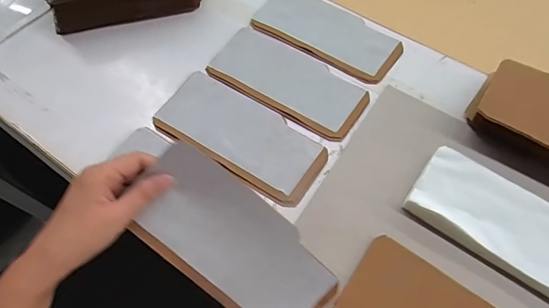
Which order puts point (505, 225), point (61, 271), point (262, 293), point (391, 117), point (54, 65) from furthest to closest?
1. point (54, 65)
2. point (391, 117)
3. point (505, 225)
4. point (262, 293)
5. point (61, 271)

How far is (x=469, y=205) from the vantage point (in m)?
0.423

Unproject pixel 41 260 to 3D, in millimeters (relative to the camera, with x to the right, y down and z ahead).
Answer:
(-186, 85, 295)

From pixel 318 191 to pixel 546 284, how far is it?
0.253m

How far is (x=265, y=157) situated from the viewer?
0.469 m

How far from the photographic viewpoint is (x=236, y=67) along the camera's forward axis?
0.548 metres

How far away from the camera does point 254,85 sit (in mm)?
534

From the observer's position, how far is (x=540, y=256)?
394 millimetres

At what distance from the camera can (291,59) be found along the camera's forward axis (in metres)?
0.549

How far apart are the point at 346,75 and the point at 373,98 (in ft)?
0.179

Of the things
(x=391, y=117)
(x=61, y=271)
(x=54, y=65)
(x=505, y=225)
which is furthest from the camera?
(x=54, y=65)

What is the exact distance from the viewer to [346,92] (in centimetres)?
51.7

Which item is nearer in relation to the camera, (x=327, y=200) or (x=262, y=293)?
(x=262, y=293)

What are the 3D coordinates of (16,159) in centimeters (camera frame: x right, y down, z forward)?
(-88.9, 1.9, 127.5)

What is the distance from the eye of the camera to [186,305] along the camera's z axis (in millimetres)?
523

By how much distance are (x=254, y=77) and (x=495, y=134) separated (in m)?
0.329

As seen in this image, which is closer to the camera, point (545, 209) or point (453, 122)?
point (545, 209)

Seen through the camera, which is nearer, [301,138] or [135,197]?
[135,197]

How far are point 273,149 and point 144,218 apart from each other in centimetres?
19.2

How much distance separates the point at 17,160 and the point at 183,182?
123.0 cm

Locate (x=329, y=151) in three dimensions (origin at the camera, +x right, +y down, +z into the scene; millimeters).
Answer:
(70, -3, 472)

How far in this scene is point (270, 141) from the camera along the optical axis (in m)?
0.481

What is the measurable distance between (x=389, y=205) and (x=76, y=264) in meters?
0.332
